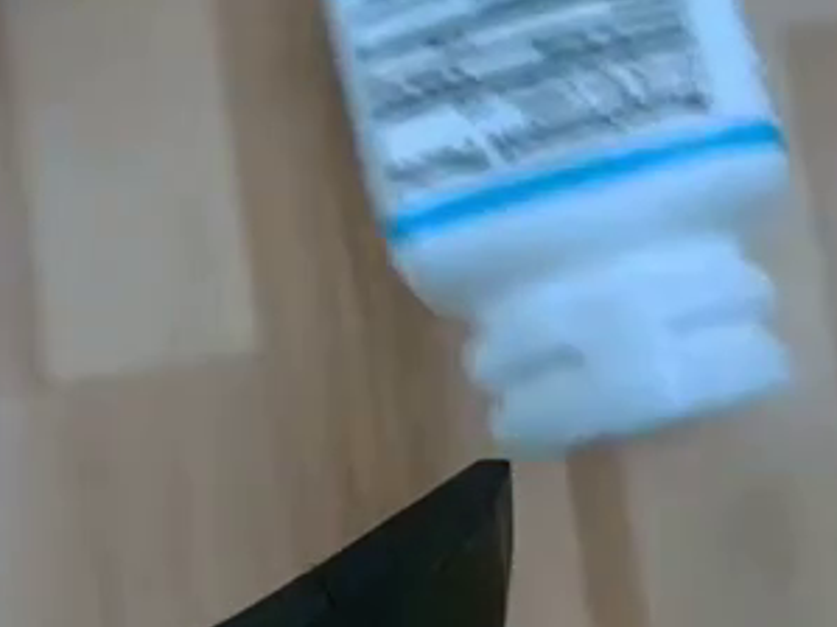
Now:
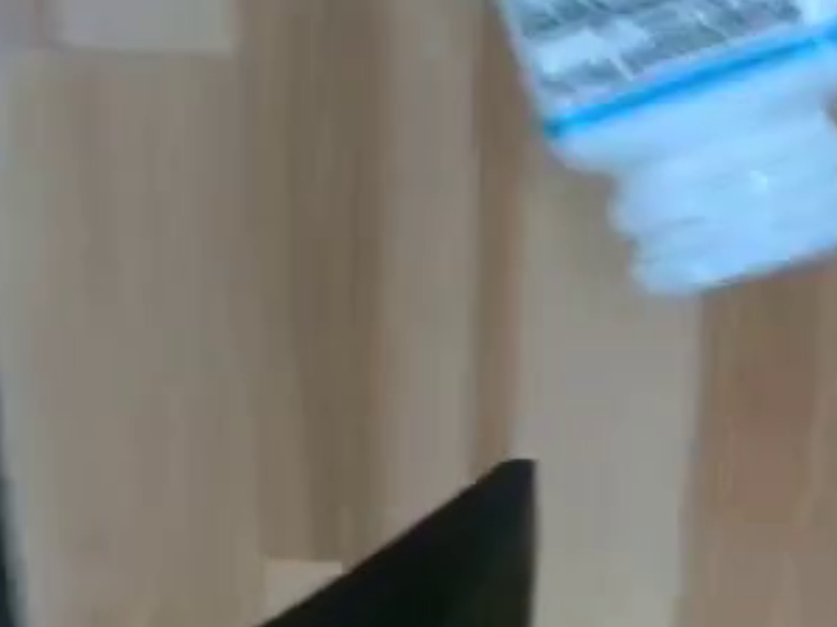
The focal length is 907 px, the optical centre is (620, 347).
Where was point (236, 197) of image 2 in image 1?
[272, 518]
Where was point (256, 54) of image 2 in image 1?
[279, 344]
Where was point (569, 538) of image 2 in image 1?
out of view
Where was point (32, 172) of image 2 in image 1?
[20, 540]
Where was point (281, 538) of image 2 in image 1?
out of view
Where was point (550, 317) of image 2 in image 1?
[682, 586]
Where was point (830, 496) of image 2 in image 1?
out of view
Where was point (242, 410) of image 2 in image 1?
out of view
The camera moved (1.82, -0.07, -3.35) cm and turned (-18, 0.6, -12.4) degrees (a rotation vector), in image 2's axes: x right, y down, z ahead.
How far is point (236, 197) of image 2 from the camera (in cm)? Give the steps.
Match in image 1: (272, 518)
Lens distortion: small
With the camera's turn undone = (272, 518) rotated by (18, -0.6, 12.4) degrees = (262, 152)
Parallax in y = 152 - 197 = -45 px
Pixels from centre = 152 - 347 = -195 px
Depth = (focal length * move down - pixels from centre * move ahead) / parallax = (907 * (-0.07) - (-195) * (-3.35)) / (-45) = (-63.49 - 653.25) / (-45) = -716.74 / (-45) = 15.9 cm
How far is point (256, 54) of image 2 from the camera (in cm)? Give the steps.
Match in image 1: (279, 344)
Lens distortion: small
With the camera's turn undone = (279, 344) rotated by (18, -0.6, 12.4) degrees = (287, -31)
Parallax in y = -31 - 54 = -85 px
Pixels from centre = -31 - 347 = -378 px
Depth = (focal length * move down - pixels from centre * move ahead) / parallax = (907 * (-0.07) - (-378) * (-3.35)) / (-85) = (-63.49 - 1266.3) / (-85) = -1329.79 / (-85) = 15.6 cm
